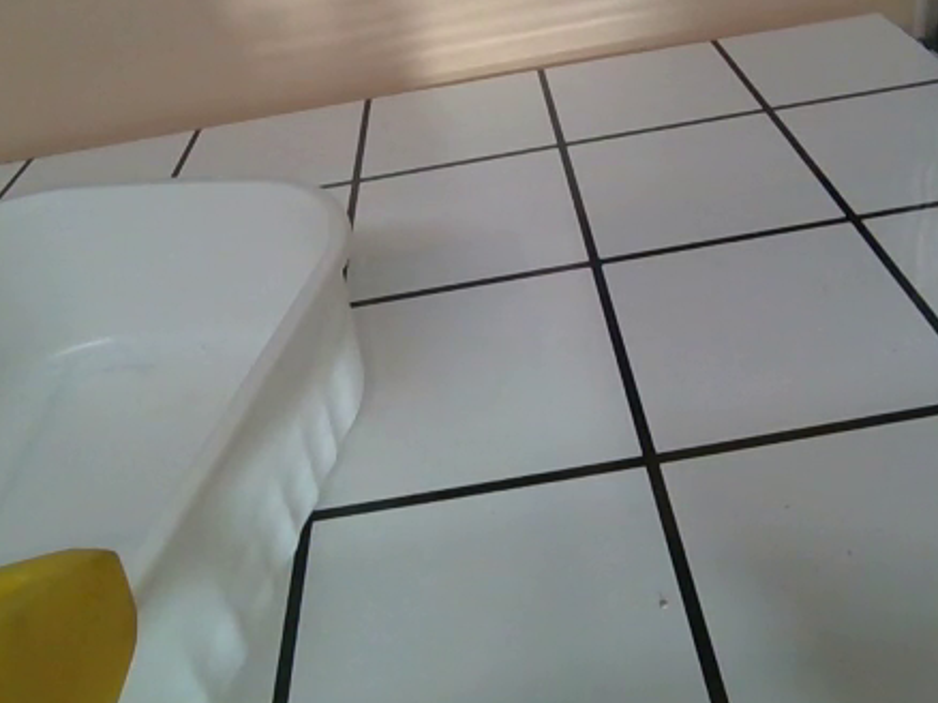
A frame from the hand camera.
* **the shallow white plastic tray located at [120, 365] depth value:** 30.6 centimeters
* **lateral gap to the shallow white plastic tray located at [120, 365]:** left 14.8 centimeters
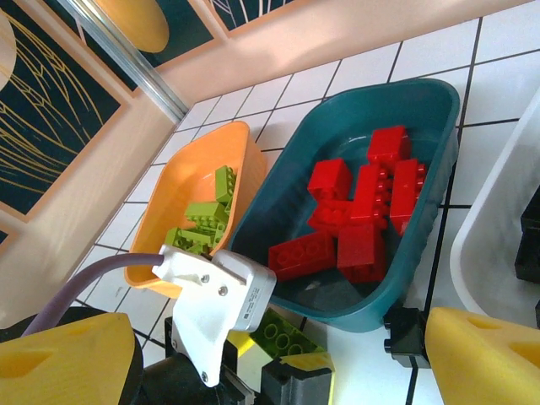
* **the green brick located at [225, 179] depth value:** 45.6 centimeters
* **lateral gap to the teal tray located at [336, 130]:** right 7.6 centimeters
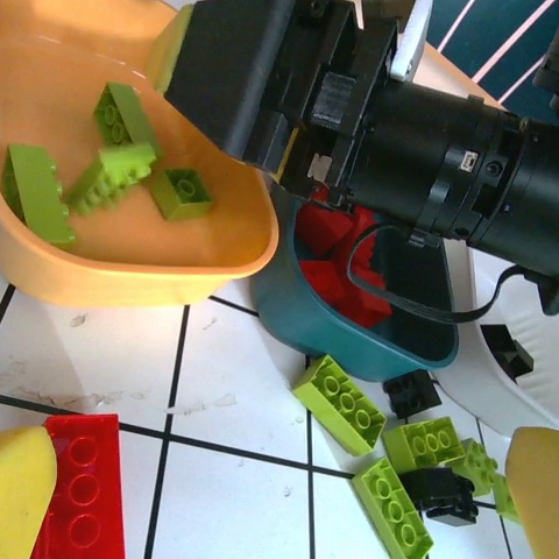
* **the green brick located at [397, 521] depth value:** 29.7 centimeters
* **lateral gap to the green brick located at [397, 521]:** right 7.9 centimeters
